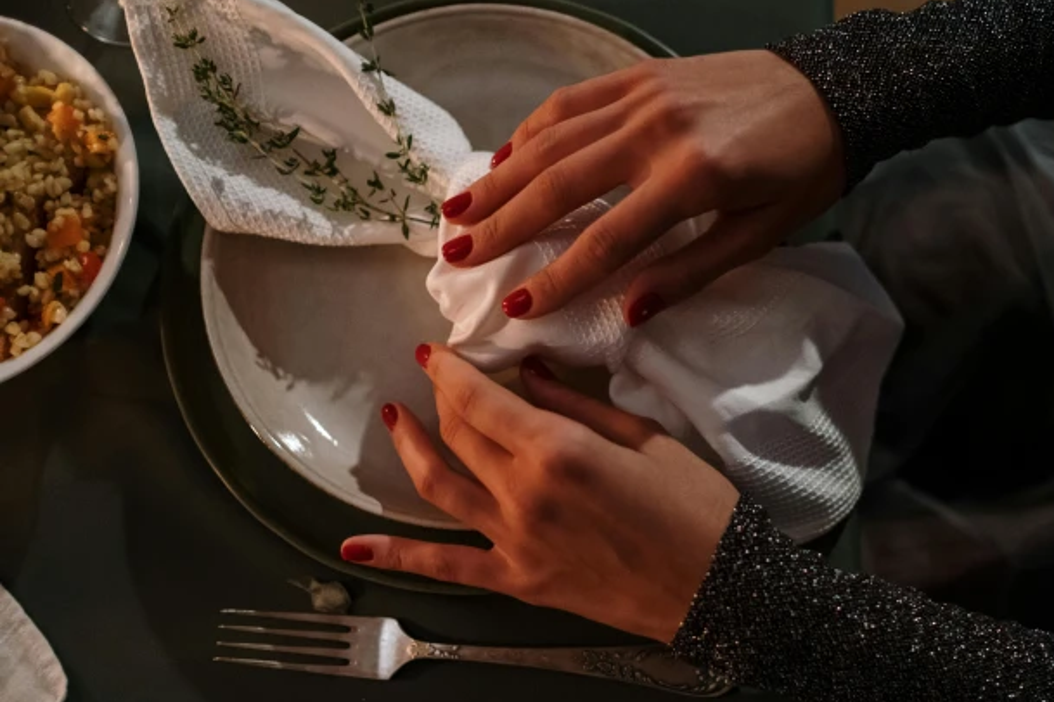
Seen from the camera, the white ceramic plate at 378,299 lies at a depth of 50cm.
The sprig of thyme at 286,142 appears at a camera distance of 48cm.
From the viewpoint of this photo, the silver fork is 48cm away.
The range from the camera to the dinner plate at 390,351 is 50cm.
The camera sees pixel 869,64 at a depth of 49cm.
